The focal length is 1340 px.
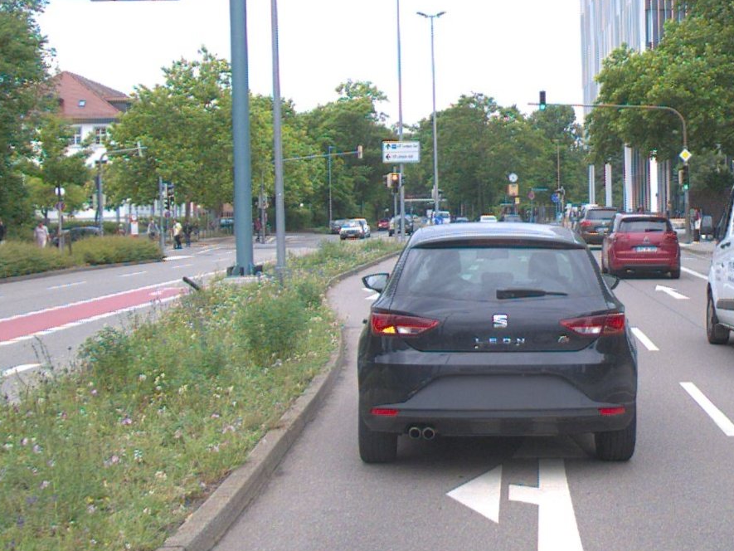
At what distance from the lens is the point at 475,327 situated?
287 inches

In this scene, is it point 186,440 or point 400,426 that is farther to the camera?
point 186,440

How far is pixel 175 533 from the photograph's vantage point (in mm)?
6298

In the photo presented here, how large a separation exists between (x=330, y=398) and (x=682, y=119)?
53297 millimetres

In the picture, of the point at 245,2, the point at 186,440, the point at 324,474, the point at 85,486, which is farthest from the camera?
the point at 245,2

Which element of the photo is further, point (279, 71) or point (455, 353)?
point (279, 71)

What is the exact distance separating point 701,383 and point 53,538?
24.1ft

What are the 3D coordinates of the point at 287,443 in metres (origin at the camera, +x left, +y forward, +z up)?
(0.50, 8.80, -1.03)

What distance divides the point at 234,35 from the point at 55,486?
20.3 metres

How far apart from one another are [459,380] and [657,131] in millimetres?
58091

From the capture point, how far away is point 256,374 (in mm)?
11725

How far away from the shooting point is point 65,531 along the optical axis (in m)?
6.44

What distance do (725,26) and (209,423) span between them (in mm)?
61740

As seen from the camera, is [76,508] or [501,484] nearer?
[76,508]

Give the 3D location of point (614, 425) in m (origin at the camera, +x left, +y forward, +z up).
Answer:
(-1.37, 7.35, -0.79)

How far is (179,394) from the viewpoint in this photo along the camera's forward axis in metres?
10.3

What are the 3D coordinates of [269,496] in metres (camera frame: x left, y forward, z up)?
(0.53, 7.56, -1.16)

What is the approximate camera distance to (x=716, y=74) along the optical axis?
60.2 metres

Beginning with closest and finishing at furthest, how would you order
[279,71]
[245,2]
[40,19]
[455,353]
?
1. [455,353]
2. [245,2]
3. [279,71]
4. [40,19]

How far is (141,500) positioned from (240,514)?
1.80 ft

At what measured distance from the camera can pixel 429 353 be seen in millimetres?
7345

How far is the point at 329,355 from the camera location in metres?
13.2

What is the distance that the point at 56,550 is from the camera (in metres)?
5.93
